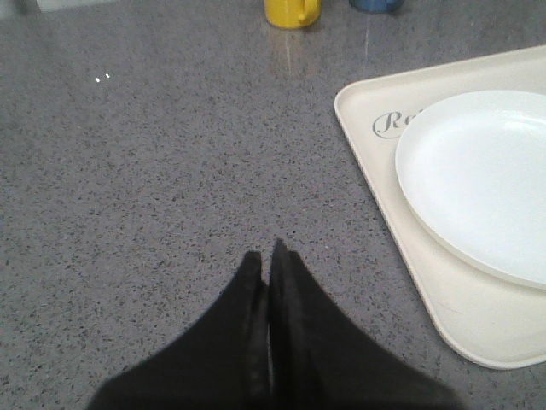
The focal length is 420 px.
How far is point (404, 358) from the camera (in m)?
0.242
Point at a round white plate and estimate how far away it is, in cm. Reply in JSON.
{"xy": [471, 154], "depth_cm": 34.0}
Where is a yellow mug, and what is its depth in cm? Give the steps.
Pixel: (277, 16)
Edge pixels: (265, 14), (319, 14)
Apparent size = 319 - 265 = 54 px
Physical size ≈ 6.5 cm
Depth = focal length * physical size / apparent size = 420 * 6.5 / 54 = 50.6 cm
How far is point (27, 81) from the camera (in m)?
0.472
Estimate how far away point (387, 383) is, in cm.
6.0
